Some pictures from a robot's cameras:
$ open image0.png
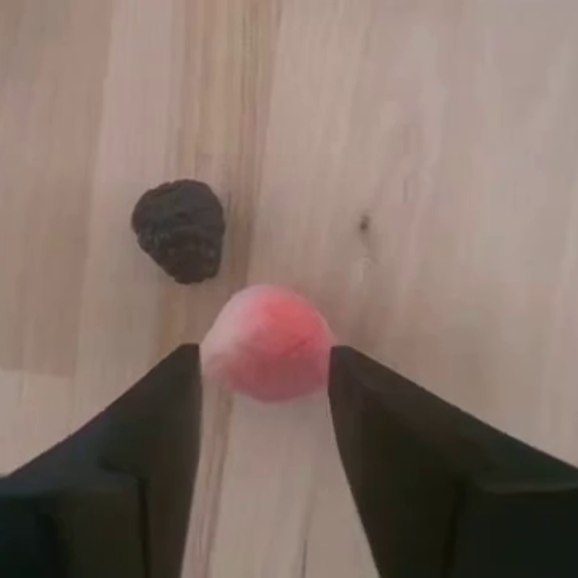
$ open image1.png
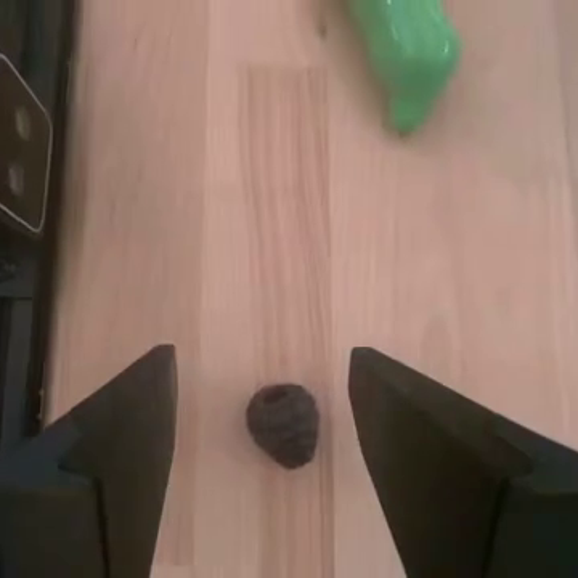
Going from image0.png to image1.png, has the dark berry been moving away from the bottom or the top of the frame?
the top
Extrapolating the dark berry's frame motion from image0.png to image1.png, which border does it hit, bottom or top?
bottom
